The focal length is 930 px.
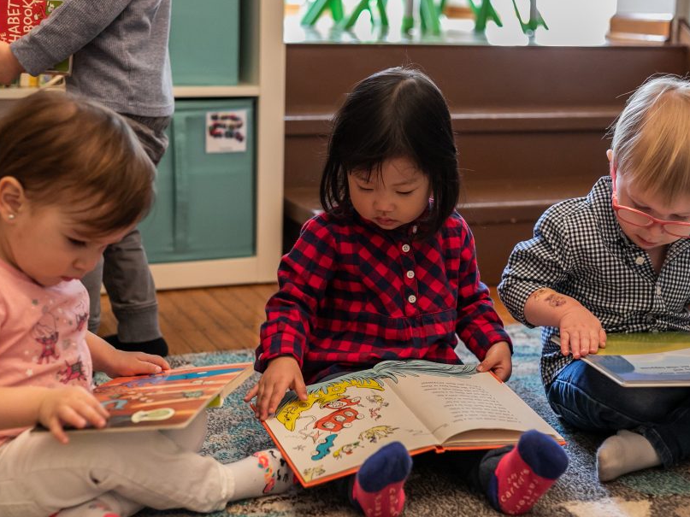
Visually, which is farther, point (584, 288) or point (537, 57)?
point (537, 57)

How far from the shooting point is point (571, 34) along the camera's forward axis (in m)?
3.02

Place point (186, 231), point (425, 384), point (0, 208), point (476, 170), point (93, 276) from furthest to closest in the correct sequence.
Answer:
point (476, 170)
point (186, 231)
point (93, 276)
point (425, 384)
point (0, 208)

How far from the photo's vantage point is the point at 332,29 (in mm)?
2753

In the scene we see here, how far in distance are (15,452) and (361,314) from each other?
47 cm

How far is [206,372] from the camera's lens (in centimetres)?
102

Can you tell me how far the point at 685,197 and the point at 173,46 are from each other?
1079 millimetres

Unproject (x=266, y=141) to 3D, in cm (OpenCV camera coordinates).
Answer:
(-16, -24, 193)

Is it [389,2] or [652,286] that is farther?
[389,2]

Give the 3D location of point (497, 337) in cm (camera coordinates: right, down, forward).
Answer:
(20, 10, 120)

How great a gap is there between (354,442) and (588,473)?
0.31m

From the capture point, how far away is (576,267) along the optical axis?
124 cm

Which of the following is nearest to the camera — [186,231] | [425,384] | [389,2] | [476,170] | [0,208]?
[0,208]

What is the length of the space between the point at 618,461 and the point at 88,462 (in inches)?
23.7

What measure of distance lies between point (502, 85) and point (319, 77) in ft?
1.65

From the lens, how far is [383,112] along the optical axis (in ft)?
3.51

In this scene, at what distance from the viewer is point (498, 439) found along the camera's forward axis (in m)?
1.01

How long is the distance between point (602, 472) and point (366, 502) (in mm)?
317

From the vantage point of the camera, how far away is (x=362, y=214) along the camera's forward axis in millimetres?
1128

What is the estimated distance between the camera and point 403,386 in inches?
42.8

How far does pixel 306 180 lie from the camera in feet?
6.92

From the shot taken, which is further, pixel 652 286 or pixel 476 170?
pixel 476 170

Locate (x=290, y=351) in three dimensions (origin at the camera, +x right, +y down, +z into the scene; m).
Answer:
(-0.07, 0.11, 1.11)
